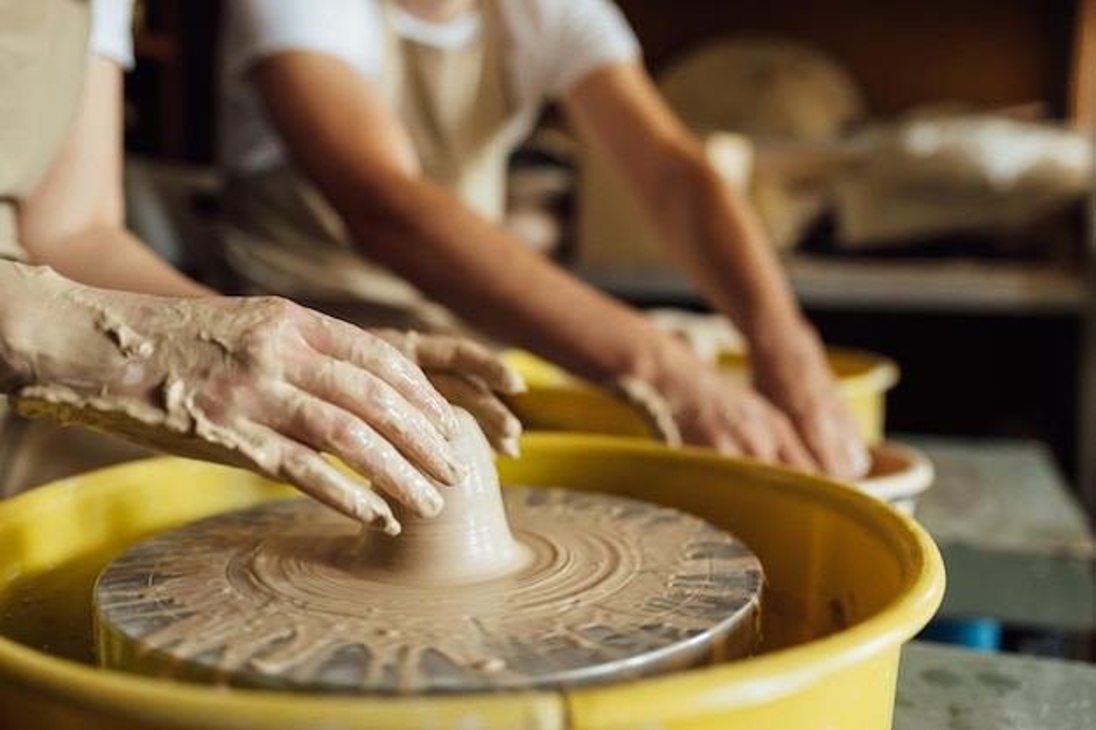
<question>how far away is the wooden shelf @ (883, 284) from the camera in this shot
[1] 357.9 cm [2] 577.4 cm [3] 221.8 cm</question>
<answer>[3]</answer>
